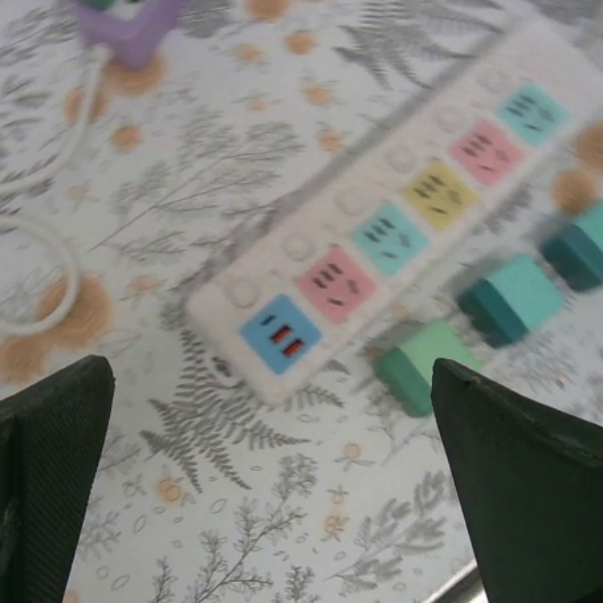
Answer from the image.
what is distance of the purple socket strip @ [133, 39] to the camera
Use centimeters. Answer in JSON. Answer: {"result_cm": 33.3}
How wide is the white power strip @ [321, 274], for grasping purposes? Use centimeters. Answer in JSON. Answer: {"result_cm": 7.7}
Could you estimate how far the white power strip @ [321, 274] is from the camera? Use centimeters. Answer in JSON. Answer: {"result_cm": 29.6}
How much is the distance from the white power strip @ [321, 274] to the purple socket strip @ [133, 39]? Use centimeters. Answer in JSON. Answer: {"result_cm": 19.7}
